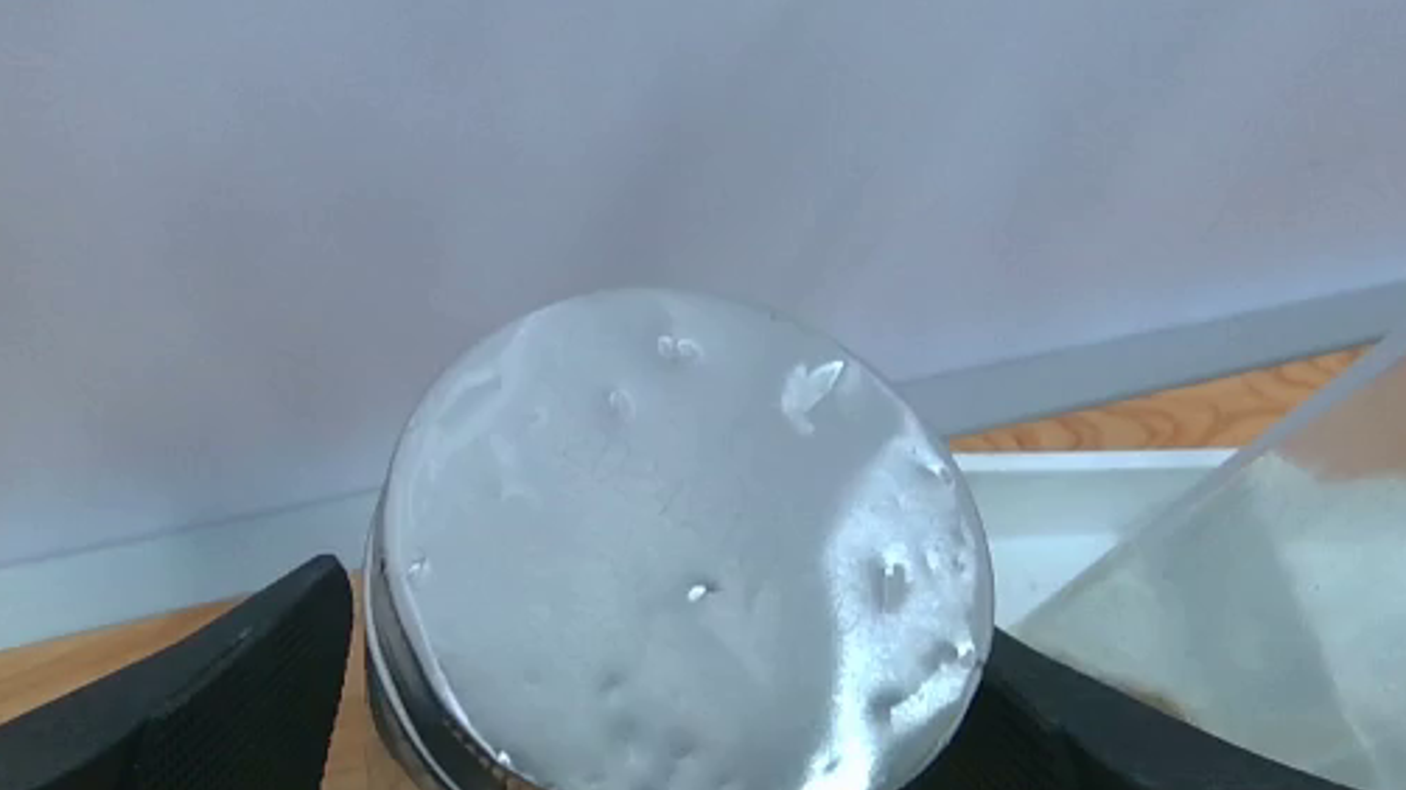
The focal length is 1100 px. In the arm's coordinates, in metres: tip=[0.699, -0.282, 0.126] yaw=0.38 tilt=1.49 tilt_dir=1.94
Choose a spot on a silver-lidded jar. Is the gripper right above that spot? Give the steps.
Silver-lidded jar: at (681, 558)
Where the gripper would land: (601, 604)
Error right in the picture ≈ -0.003 m
Error up in the picture ≈ -0.024 m, after correcting for the viewing angle (in raw pixels, the point is above the landing spot)
Picture right, in the arm's axes = (cos(yaw), sin(yaw)) = (cos(0.38), sin(0.38)) = (0.929, 0.371)
Picture up, in the arm's axes = (-sin(yaw), cos(yaw)) = (-0.371, 0.929)
Move = error right · picture right + error up · picture up = -0.003 · (0.929, 0.371) + (-0.024) · (-0.371, 0.929) = (0.006, -0.023) m
Goal = tip + move = (0.699, -0.282) + (0.006, -0.023) = (0.705, -0.305) m
Length of the move = √(0.006² + (-0.023)²) = 0.024 m
Lined up (within 0.02 m)? 0.024 ≥ 0.02, so no
